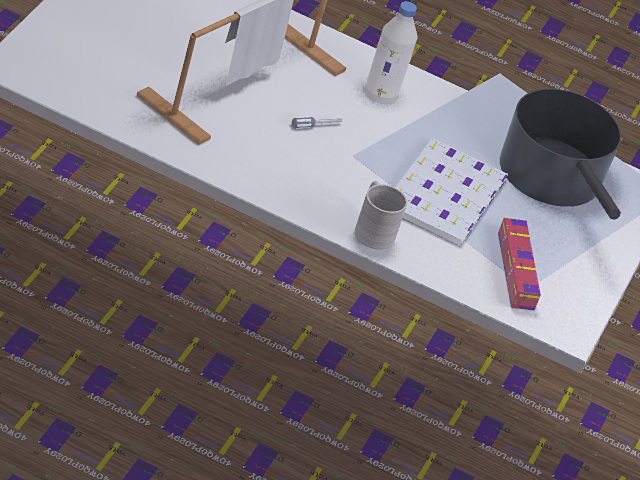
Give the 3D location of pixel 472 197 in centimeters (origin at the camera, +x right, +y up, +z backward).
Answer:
(27.3, 7.6, -438.0)

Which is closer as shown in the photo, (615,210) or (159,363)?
(615,210)

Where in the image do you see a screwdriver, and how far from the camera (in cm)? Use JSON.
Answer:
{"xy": [310, 122], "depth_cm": 443.3}

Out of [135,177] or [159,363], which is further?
[135,177]

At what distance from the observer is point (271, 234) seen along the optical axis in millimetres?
5340

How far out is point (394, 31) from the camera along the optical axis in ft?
14.62

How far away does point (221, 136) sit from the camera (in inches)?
172.00

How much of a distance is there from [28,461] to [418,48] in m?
1.76

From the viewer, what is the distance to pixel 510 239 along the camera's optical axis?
4280 mm

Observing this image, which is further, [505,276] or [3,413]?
[3,413]

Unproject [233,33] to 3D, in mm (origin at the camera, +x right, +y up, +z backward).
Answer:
(-154, 369, -4378)

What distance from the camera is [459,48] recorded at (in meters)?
6.02

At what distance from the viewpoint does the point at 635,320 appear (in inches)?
213.04

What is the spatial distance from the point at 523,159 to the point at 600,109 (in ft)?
0.66

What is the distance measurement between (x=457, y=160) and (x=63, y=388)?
0.96 meters

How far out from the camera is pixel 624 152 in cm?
586.1

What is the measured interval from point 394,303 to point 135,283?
566mm

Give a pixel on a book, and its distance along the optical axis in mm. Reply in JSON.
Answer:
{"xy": [448, 191], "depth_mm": 4377}

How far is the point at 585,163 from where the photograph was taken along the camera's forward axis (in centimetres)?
436.3
